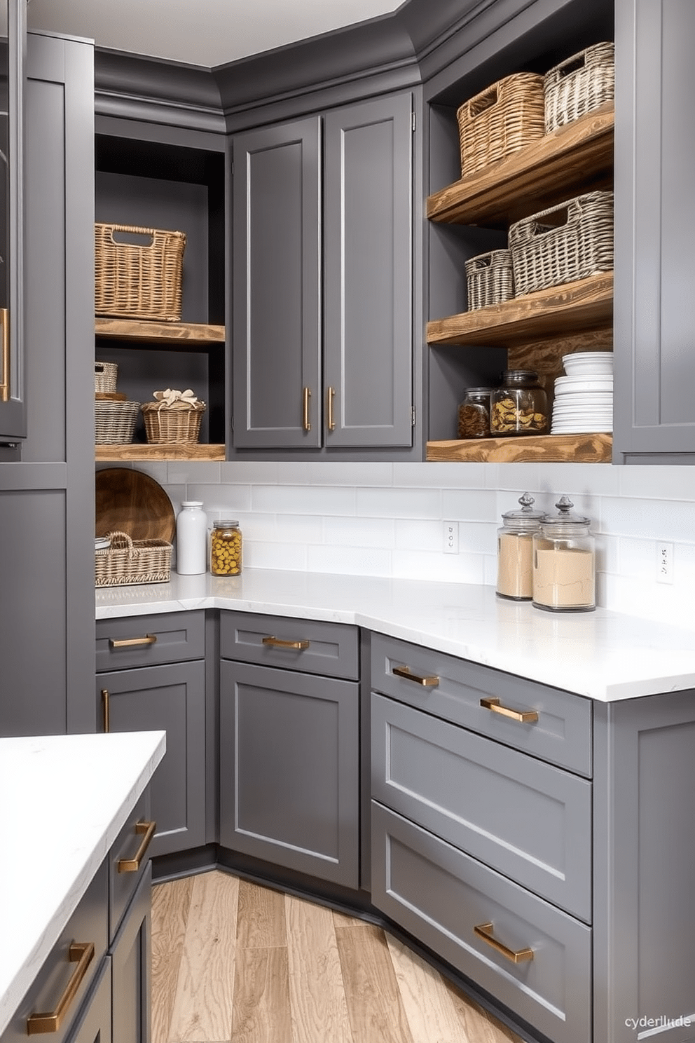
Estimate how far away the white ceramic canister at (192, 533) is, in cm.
316.2
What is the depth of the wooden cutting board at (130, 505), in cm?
322.1
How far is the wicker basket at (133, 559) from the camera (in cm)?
294.1
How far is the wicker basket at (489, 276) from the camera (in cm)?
243.8
